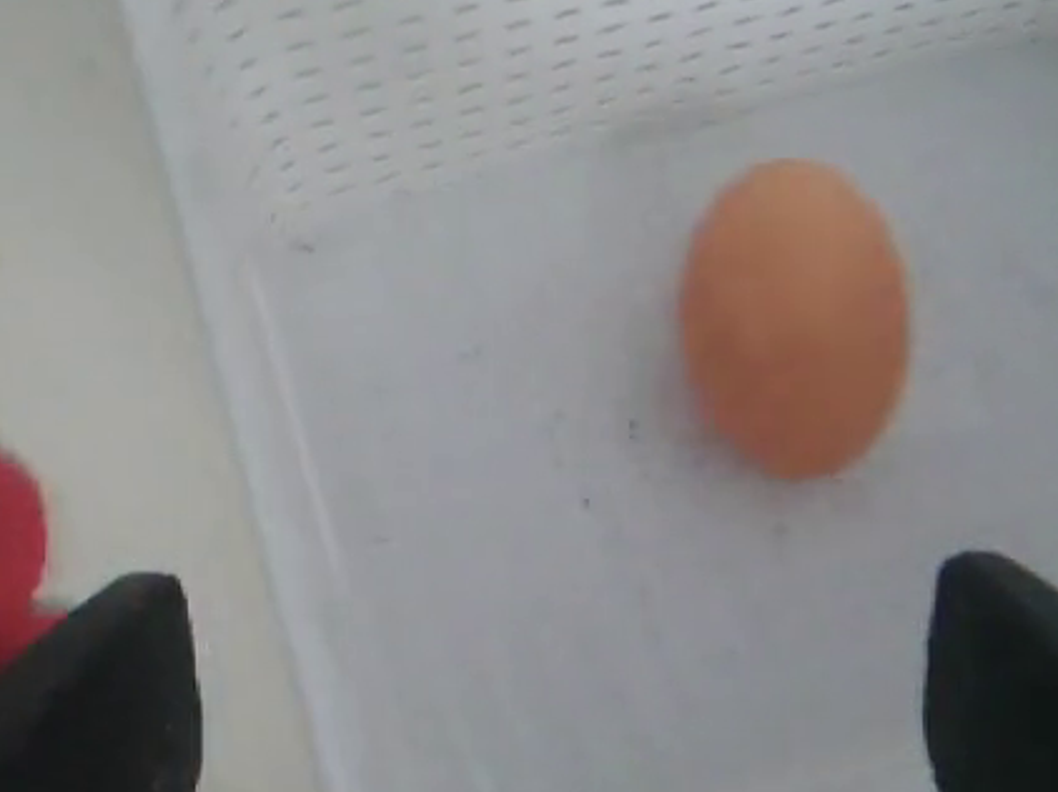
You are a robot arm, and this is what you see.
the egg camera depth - 21.8 cm.
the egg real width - 4.1 cm.
